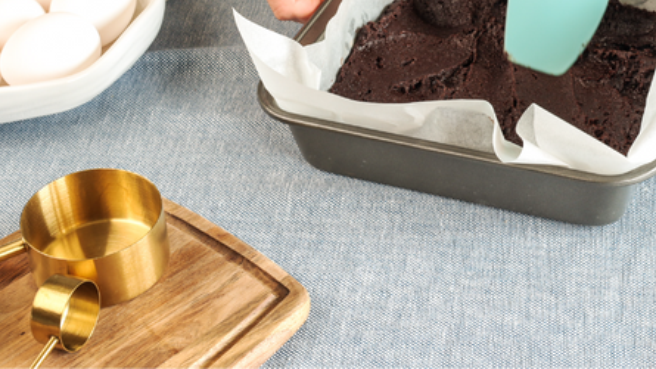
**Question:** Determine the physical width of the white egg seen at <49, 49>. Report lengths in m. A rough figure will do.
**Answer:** 0.04 metres.

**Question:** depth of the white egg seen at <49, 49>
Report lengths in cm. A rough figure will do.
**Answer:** 64 centimetres.

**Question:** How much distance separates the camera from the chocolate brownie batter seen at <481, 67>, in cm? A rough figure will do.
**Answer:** 65 centimetres.

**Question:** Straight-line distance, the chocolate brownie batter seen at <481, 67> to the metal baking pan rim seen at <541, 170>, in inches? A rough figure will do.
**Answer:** 4 inches.

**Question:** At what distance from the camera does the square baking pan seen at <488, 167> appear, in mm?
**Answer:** 571 millimetres.

